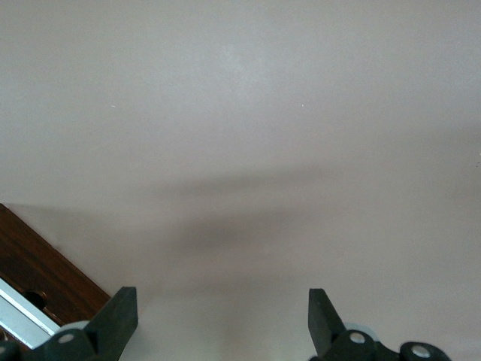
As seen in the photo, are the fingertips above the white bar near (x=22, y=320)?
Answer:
Yes.
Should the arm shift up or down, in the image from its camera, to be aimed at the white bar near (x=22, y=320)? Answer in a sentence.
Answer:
Shift down, then it points at the white bar near (x=22, y=320).
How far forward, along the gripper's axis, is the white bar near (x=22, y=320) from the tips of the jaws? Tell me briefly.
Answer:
About 0.230 m, forward only.
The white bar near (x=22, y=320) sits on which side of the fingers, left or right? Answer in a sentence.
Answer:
I'd say left.
